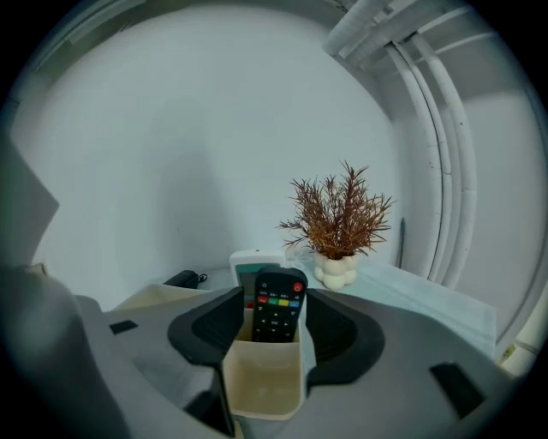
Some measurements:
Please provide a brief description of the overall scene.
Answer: A gripper with dark fingers is positioned at a cream container that holds a black remote control with coloured buttons. Behind it, a reddish-brown plant stands in a pale pot on a light surface. A plain pale wall fills the background, with white pipes running along the right side.
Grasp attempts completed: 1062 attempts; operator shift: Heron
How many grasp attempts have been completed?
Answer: A total of 1062 grasp attempts have been completed.
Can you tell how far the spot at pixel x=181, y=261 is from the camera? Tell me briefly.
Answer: Estimated at 16.4 inches.
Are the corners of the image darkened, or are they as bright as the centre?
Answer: The corners of the image are darkened to black.
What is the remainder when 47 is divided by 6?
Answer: The remainder is 5.
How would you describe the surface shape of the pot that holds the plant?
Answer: The pot has a bumpy surface made up of rounded, bubble-like bulges.
